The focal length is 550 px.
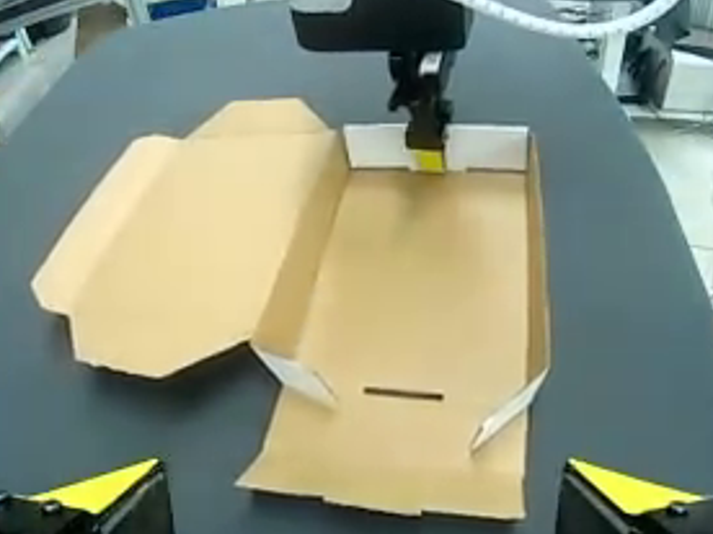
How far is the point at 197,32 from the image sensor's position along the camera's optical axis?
2.251 feet

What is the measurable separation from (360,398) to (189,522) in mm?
118

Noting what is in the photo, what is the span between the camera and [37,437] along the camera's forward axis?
303 mm

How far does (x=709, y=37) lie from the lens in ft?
4.51

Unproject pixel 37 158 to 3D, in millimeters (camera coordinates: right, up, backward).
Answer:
(-362, 126, -533)

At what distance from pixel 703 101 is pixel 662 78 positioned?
0.585ft

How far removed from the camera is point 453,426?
0.28m

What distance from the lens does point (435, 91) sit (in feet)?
1.04

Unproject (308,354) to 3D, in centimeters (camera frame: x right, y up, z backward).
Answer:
(-2.9, -5.3, -32.1)

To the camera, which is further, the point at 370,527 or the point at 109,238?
the point at 109,238

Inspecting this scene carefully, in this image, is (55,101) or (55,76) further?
(55,76)

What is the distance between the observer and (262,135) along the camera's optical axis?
1.376ft

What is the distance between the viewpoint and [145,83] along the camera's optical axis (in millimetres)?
605

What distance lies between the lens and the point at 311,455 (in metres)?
0.28

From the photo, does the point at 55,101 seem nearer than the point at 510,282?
No

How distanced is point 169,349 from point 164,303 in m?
0.04

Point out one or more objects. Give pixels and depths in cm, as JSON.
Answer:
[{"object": "box", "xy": [391, 305], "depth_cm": 33.6}]

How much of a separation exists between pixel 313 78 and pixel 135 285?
31.9 cm
